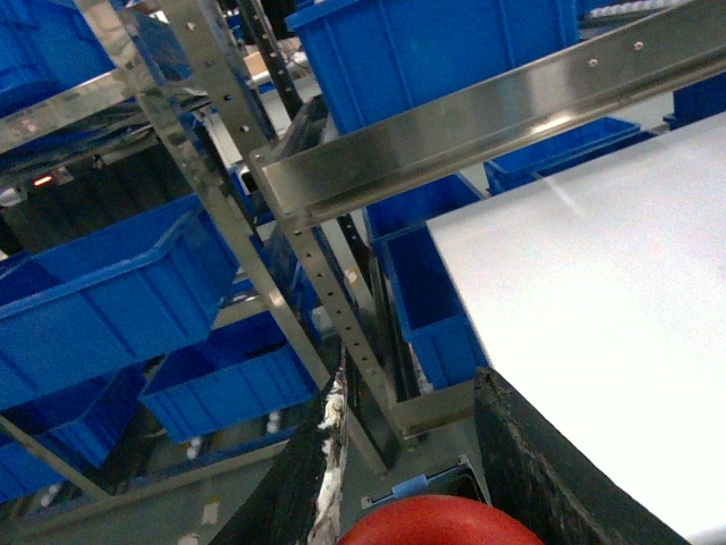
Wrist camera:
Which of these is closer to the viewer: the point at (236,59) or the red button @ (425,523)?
The red button @ (425,523) is nearer.
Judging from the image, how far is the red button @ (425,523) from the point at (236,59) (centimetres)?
Roughly 71.7 centimetres in a straight line.
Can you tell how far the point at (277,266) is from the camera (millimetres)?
Estimated at 852 millimetres.
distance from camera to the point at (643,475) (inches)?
About 12.8 inches.
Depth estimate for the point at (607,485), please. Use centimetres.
6.6 centimetres, roughly.
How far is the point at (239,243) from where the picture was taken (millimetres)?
Maybe 750 millimetres.
